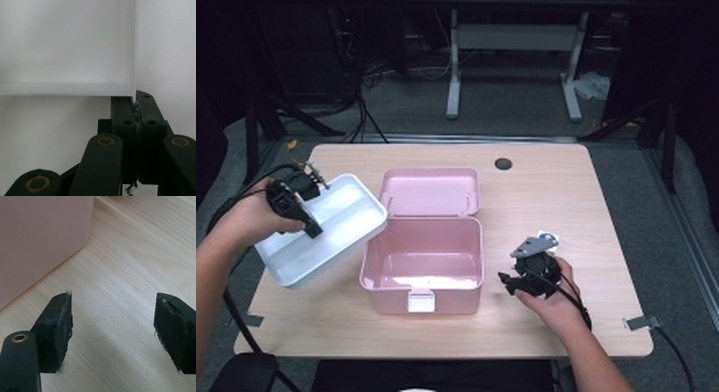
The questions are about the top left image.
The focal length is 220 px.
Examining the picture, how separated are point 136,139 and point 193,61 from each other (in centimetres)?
10.4

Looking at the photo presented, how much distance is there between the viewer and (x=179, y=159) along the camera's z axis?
6.4 centimetres

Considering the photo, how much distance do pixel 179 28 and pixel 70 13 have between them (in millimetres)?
80

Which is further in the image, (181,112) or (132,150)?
(181,112)

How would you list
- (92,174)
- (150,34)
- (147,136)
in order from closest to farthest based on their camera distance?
(92,174) → (147,136) → (150,34)

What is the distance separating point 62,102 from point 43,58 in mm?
37

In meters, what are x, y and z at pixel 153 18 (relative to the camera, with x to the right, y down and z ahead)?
(0.040, -0.057, 0.150)

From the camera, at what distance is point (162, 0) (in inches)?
5.76

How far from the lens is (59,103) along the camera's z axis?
0.170 metres

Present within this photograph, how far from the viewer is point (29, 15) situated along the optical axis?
0.162 meters

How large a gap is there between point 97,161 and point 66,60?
0.115m

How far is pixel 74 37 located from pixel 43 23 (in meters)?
0.026

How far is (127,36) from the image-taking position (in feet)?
0.501

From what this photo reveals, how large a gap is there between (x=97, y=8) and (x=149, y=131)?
0.353 feet

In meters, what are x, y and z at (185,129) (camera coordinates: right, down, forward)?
(0.069, 0.025, 0.165)

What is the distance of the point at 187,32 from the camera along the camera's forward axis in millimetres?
152

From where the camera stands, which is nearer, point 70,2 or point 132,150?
point 132,150

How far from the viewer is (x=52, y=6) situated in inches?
6.20

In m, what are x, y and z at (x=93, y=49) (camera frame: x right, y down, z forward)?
(-0.003, -0.036, 0.162)

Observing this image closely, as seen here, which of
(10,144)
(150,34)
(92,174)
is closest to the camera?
(92,174)

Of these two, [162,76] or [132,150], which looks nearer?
[132,150]

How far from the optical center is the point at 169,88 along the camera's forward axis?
0.529ft

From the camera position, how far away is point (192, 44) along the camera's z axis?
0.154 meters
